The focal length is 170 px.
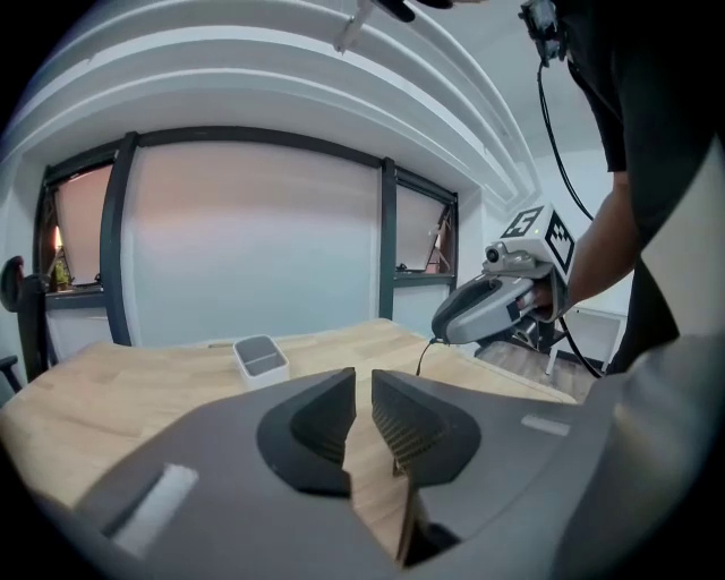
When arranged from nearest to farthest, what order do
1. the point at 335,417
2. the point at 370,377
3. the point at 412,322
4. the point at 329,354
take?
the point at 335,417, the point at 370,377, the point at 329,354, the point at 412,322

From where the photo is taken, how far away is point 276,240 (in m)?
0.908

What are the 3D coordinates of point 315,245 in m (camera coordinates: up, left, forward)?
(0.257, 0.283, 1.028)

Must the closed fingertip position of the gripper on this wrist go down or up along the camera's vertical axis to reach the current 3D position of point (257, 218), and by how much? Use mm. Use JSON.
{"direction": "up", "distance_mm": 437}

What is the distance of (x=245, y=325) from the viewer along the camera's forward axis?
863 mm

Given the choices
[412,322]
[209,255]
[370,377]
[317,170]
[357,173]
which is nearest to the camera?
[370,377]

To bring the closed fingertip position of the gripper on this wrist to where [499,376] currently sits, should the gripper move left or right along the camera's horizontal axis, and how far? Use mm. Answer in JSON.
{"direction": "right", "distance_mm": 353}

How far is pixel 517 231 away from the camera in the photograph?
0.152m

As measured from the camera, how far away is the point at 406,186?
132.9 cm

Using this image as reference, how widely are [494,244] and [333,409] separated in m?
0.240

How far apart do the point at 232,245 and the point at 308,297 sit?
1.756ft

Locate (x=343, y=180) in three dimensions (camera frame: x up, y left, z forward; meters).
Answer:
(0.726, 0.117, 1.057)

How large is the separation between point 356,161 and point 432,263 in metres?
1.257

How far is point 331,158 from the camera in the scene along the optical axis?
3.239ft

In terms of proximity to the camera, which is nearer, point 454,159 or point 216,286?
point 216,286

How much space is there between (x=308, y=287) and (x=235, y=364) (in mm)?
682

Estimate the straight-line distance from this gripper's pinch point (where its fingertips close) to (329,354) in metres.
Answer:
0.433

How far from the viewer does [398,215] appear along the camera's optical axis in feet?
4.634

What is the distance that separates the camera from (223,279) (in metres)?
0.782

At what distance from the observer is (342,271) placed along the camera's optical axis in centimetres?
114.3

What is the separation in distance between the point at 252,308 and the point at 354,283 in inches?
26.55

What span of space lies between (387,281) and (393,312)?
0.289 metres

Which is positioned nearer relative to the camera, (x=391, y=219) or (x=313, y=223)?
(x=313, y=223)

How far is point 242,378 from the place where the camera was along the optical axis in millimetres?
338

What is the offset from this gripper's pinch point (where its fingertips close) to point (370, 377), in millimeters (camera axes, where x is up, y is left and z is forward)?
(-171, -17, 278)

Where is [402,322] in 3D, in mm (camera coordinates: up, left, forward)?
(-314, -364, 1449)

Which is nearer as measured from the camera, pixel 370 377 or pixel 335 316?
pixel 370 377
